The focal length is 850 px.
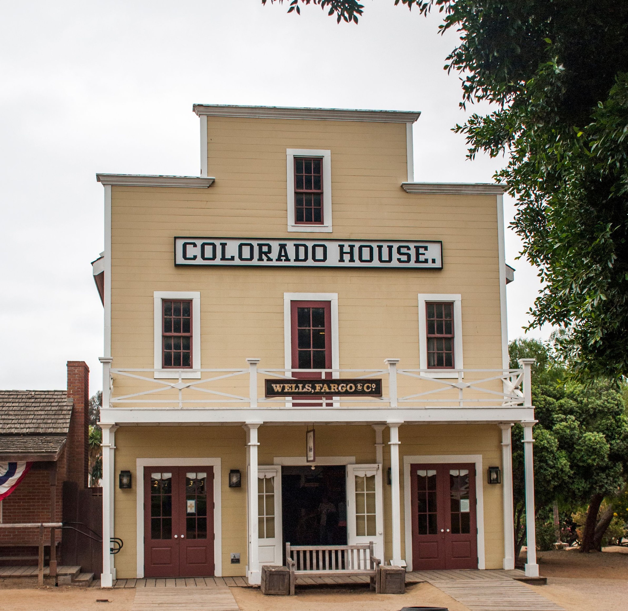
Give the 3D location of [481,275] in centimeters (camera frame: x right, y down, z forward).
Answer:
(366, -66, 1862)

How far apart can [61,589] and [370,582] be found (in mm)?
5679

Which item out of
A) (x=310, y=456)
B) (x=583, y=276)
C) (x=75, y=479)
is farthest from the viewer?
(x=75, y=479)

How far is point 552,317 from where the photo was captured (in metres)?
14.4

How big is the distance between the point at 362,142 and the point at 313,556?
345 inches

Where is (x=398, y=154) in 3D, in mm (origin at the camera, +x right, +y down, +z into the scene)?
(1858, -3335, 18797)

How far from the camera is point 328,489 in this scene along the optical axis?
17.8 m

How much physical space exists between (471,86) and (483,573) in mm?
9581

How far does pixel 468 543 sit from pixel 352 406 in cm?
375

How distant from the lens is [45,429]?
717 inches

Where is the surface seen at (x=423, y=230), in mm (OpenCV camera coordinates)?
(2386, -1642, 18609)

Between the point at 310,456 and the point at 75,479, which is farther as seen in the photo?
the point at 75,479

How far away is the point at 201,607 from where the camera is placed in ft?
45.6

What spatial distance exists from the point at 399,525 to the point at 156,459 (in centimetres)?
498

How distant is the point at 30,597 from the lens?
14.7 m

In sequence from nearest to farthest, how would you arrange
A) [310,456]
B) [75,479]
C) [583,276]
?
[583,276] → [310,456] → [75,479]

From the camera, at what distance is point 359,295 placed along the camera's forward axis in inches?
714

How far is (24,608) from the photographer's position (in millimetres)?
13562

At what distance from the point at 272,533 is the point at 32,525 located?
15.2ft

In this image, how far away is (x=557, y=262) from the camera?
1212 cm

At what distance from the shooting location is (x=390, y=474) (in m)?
17.8

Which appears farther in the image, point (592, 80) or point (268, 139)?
point (268, 139)

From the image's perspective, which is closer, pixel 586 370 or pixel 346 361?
pixel 586 370
